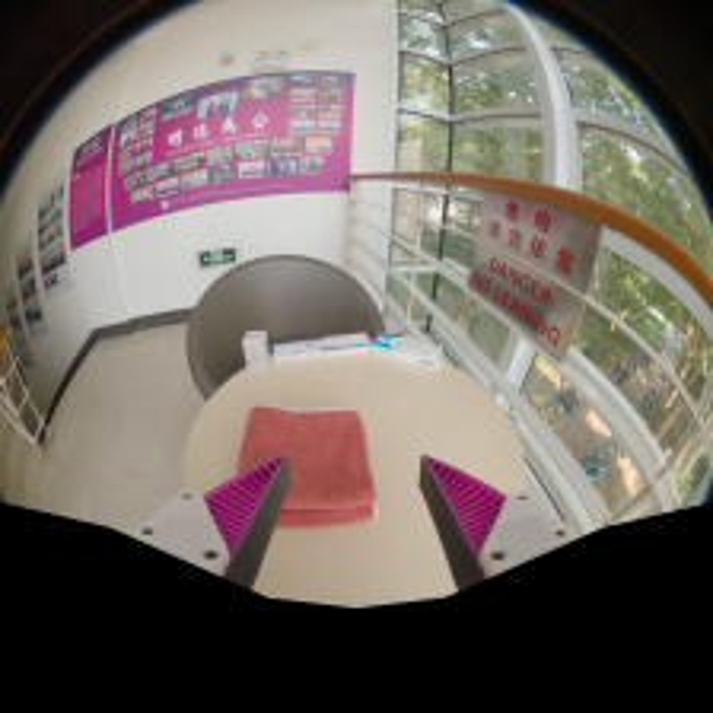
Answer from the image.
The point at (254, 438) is 42 millimetres above the table.
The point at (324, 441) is 37 millimetres above the table.
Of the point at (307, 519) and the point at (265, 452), the point at (265, 452) is higher.
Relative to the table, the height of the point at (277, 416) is 44 millimetres.
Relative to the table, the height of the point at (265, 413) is 46 millimetres.
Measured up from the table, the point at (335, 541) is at 0 millimetres.
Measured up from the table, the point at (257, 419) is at 47 millimetres.
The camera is 363 millimetres above the table.
